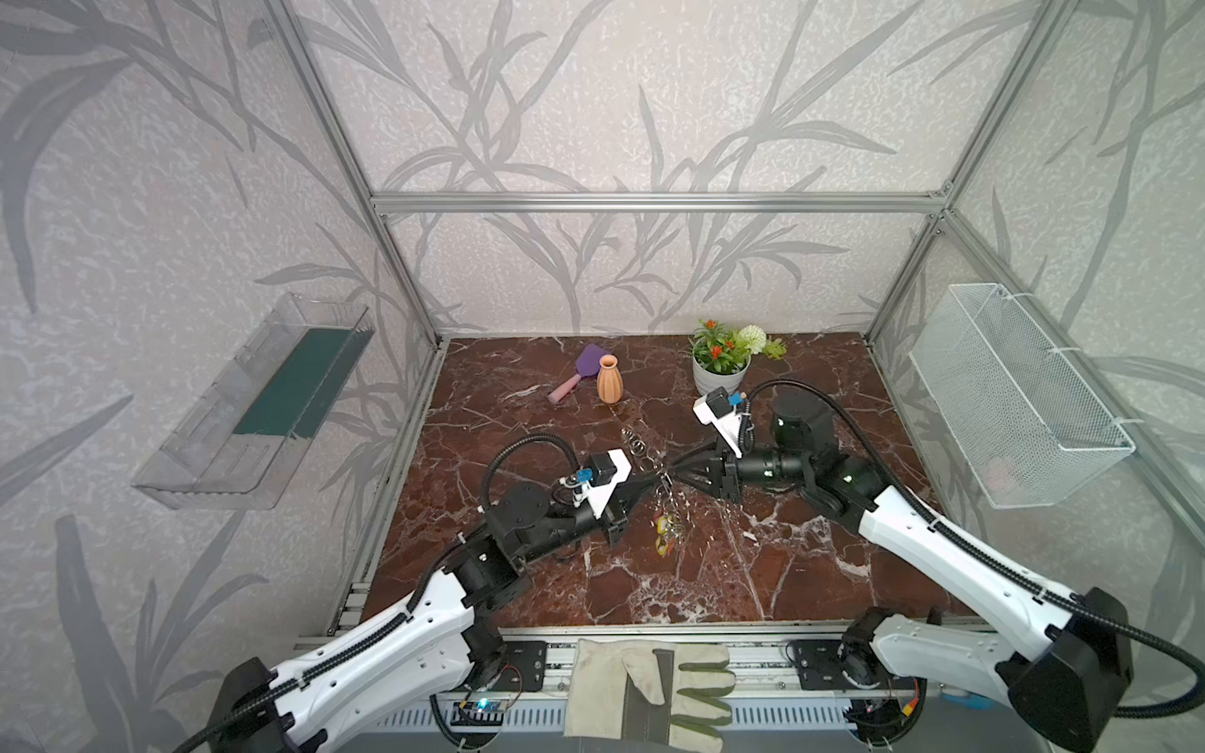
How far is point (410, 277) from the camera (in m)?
1.097
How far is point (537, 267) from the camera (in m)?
1.106
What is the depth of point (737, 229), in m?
1.040
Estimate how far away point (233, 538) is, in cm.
66.4
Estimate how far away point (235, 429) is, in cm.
65.4
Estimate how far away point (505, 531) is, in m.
0.502
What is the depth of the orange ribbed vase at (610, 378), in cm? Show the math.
Endpoints: (610, 351), (610, 404)
Actual span ≈ 12.6 cm
Span in pixels = 404 − 351 = 53 px
Focal length ≈ 460 px
Distance = focal length × actual span ÷ span in pixels = 460 × 12.6 ÷ 53 = 109.4 cm
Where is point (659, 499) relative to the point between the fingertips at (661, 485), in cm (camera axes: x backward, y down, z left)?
-1.5, 2.3, 0.3
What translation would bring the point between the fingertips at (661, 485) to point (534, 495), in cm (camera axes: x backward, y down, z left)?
11.4, -1.6, 15.3
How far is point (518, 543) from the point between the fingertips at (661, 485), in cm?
21.0
